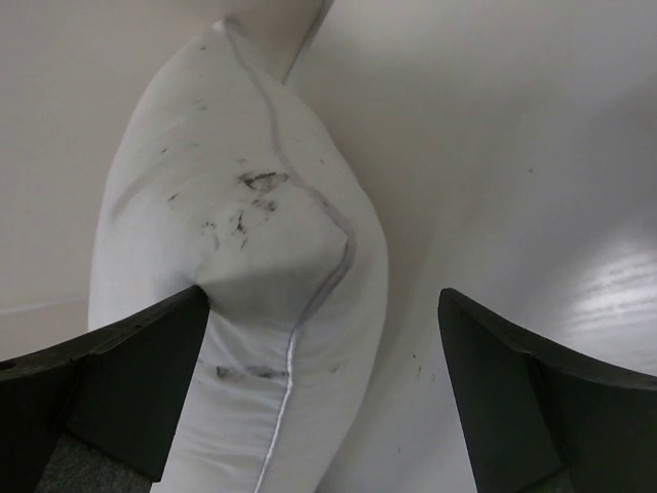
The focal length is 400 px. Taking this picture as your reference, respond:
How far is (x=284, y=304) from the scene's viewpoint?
5.69 inches

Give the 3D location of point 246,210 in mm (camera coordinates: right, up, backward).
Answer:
(-33, 12, -148)

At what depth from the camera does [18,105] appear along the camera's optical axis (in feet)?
1.140

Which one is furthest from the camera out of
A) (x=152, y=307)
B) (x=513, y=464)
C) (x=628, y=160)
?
(x=628, y=160)

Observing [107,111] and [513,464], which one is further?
[107,111]

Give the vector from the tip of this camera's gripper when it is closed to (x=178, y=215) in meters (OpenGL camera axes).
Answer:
(-0.055, 0.030, -0.005)

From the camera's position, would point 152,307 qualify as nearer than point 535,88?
Yes

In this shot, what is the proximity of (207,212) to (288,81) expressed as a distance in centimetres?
30.9

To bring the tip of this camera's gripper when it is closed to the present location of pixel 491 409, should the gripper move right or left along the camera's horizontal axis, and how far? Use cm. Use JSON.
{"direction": "right", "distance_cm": 4.3}

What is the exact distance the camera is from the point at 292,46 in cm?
38.5

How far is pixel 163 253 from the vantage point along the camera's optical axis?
15.2 cm

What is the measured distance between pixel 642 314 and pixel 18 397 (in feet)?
0.675

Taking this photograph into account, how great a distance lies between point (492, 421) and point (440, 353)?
0.594 ft

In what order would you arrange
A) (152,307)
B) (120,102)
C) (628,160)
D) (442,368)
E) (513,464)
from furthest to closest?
(120,102) → (442,368) → (628,160) → (152,307) → (513,464)

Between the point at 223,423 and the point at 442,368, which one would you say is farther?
the point at 442,368

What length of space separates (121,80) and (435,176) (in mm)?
294

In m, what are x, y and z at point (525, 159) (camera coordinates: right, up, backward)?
(0.095, 0.043, -0.204)

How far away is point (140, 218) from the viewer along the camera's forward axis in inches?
6.61

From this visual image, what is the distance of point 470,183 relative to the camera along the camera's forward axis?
23.5cm

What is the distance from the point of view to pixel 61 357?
8.1 cm

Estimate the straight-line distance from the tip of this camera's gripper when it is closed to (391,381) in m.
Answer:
0.202

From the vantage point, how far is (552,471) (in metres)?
0.071

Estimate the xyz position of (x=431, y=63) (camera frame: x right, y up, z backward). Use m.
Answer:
(0.059, 0.112, -0.250)

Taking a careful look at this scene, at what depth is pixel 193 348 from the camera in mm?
134

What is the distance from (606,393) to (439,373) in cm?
23.0

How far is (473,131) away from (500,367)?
0.558 ft

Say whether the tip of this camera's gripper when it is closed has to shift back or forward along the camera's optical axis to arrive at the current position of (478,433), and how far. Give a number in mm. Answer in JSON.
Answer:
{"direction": "back", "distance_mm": 44}
